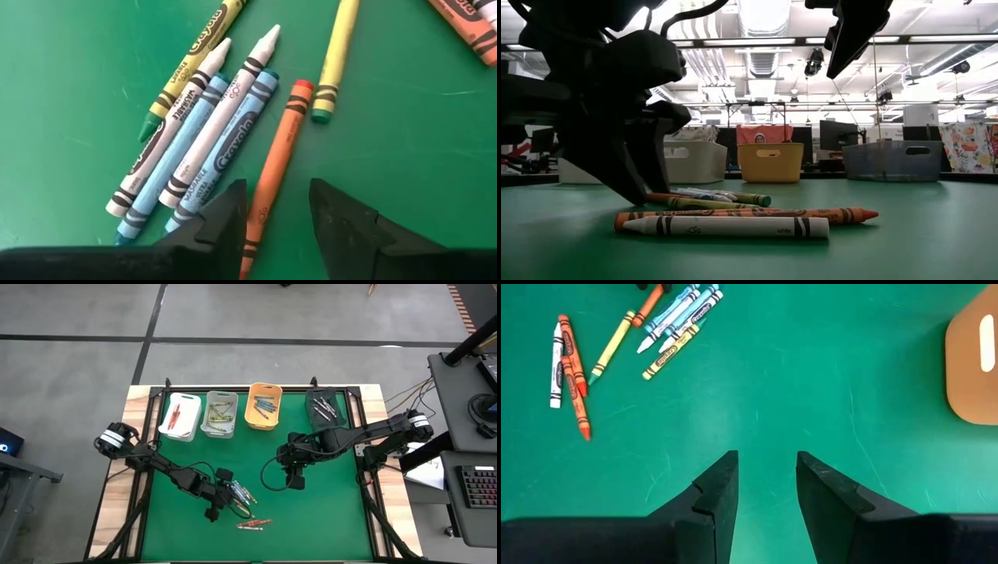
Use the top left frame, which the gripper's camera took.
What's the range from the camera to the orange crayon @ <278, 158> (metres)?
0.108 m

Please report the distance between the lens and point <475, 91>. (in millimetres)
107 mm

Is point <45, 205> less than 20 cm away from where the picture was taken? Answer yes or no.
yes

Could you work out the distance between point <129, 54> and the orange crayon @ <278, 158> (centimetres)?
9.0 cm

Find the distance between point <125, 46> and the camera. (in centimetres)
13.4 cm

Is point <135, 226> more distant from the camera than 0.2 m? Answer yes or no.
no

